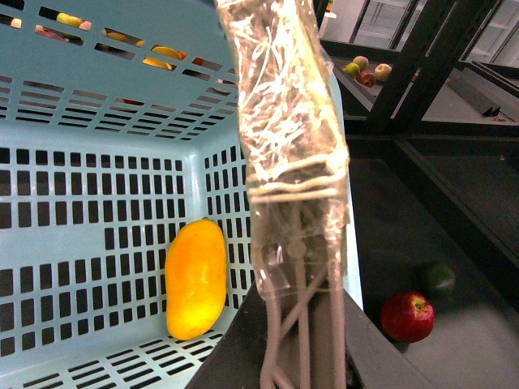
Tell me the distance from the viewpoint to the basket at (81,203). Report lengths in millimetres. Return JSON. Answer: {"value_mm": 302}
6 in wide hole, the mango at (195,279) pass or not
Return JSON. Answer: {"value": true}
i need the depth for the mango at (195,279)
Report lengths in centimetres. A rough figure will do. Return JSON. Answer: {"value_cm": 30}
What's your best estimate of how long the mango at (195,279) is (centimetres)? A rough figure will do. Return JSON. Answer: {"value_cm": 11}
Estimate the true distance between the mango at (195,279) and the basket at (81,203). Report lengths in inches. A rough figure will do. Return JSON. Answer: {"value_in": 5}
